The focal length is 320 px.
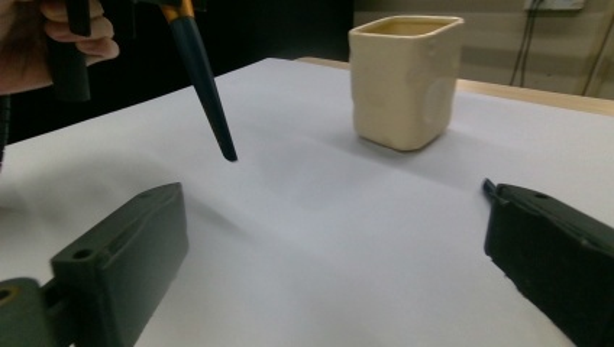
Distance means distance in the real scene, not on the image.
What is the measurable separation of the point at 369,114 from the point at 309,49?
1020 mm

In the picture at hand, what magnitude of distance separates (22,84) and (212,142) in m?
0.17

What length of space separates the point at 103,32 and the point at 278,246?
216 mm

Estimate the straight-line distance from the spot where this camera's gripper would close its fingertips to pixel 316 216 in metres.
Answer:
0.14

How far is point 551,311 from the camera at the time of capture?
0.07 metres

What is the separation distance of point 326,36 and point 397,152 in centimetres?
111.2

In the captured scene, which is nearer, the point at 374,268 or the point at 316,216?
the point at 374,268

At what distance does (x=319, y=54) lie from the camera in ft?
4.20

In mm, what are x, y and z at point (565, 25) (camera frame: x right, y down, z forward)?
(924, -528, 1116)

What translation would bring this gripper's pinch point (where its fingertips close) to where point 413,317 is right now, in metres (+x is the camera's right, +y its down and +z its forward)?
(0.049, 0.072, 0.058)

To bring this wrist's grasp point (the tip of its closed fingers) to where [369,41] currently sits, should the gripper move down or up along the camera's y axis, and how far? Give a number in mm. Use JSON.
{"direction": "up", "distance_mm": 119}

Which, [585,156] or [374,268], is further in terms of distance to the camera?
[585,156]

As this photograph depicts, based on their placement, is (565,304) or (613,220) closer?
(565,304)

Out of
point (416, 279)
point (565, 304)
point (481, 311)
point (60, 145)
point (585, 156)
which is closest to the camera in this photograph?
point (565, 304)

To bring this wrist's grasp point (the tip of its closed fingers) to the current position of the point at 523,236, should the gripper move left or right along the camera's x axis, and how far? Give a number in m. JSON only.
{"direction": "right", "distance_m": 0.043}

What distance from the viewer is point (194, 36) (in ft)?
0.67

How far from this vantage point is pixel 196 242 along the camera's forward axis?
239mm

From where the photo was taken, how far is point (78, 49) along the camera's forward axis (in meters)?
0.24

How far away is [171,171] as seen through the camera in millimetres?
331

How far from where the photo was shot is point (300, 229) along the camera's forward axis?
9.32 inches

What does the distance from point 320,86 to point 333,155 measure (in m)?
0.21

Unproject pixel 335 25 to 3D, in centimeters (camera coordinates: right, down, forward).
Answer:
(11.9, -61.3, 130.0)

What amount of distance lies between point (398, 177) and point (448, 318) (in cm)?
13.2

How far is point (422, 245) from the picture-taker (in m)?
0.21

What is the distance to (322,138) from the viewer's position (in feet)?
1.15

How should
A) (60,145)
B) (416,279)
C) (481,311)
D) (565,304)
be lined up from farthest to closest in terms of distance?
(60,145) > (416,279) > (481,311) > (565,304)

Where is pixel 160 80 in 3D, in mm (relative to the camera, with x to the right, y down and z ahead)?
(-402, -254, 859)
